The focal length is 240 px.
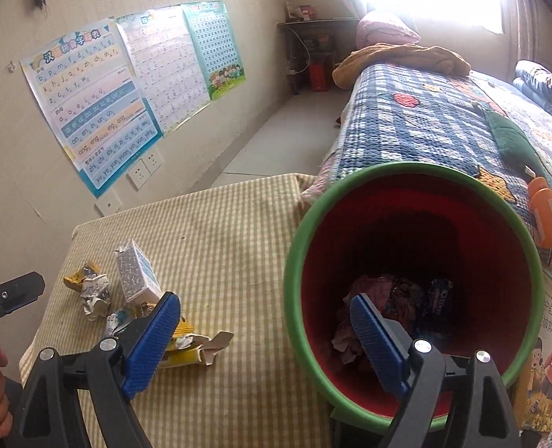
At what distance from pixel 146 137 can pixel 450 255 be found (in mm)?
1017

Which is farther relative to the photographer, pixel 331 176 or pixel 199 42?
pixel 199 42

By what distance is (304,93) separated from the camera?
2.06 meters

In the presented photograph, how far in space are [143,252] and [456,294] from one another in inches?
19.14

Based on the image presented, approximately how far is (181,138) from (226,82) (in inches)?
19.69

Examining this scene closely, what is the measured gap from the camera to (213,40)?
1.01 m

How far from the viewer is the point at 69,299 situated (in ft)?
1.06

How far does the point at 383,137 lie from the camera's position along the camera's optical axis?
1.253 feet

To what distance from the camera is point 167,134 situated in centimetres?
92.1

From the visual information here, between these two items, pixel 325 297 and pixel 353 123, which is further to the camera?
pixel 353 123

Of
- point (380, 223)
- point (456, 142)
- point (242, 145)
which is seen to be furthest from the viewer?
point (242, 145)

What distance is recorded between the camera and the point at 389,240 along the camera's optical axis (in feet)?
0.96

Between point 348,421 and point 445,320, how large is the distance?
239 millimetres

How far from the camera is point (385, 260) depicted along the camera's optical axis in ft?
1.06

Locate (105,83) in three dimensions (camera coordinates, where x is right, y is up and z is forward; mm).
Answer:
(-584, 505, 580)

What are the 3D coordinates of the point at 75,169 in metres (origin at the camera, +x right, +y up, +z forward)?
(-0.646, 0.187, 0.568)

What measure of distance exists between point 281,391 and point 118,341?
19.8 cm

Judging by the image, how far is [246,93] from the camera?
4.617 ft

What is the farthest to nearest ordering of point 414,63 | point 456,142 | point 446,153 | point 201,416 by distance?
point 414,63 > point 456,142 > point 446,153 > point 201,416

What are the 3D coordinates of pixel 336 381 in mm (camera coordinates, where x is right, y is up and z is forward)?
(50, -126, 161)

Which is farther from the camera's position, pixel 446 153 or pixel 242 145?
pixel 242 145

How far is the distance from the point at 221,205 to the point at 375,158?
0.871ft

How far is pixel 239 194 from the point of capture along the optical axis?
16.62 inches
